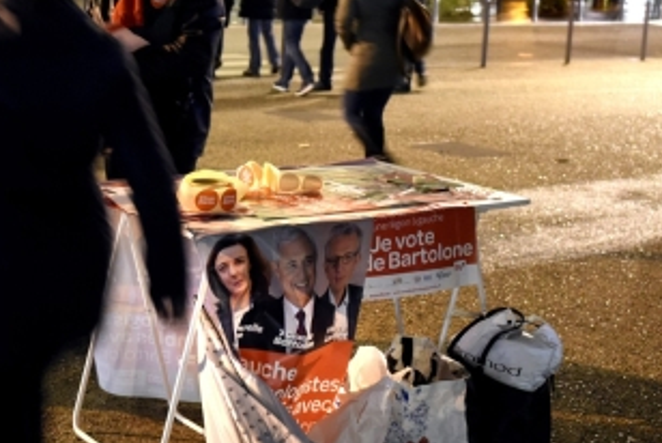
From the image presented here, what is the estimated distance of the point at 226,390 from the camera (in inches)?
149

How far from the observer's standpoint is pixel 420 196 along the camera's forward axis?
15.4ft

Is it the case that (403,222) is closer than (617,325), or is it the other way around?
(403,222)

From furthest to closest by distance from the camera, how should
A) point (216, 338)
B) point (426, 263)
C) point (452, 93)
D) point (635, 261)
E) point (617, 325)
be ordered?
point (452, 93)
point (635, 261)
point (617, 325)
point (426, 263)
point (216, 338)

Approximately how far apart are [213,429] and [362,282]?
3.12ft

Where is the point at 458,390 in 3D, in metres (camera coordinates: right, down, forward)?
(0.45, 0.59, 4.29)

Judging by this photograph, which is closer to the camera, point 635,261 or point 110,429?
point 110,429

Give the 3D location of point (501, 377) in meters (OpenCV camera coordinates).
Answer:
(0.62, 0.57, 4.47)

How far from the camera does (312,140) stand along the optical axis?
1138cm

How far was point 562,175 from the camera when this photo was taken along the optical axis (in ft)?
33.6

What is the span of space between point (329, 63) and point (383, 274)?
10.8 metres

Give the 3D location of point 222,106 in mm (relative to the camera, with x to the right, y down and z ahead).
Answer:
(-1212, -1283, 13514)

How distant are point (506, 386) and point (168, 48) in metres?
2.03

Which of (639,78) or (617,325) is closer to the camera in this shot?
(617,325)

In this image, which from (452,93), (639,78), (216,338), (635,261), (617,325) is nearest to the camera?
(216,338)

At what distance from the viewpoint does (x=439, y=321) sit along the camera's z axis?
6.22 metres

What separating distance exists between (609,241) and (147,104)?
5505mm

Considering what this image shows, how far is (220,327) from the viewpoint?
4.08 metres

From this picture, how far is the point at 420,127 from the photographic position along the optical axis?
12475 mm

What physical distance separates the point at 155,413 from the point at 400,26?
449 cm

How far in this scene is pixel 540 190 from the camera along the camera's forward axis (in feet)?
31.4

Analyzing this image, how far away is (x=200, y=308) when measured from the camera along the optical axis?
160 inches

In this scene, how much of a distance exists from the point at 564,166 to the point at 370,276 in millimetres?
6383
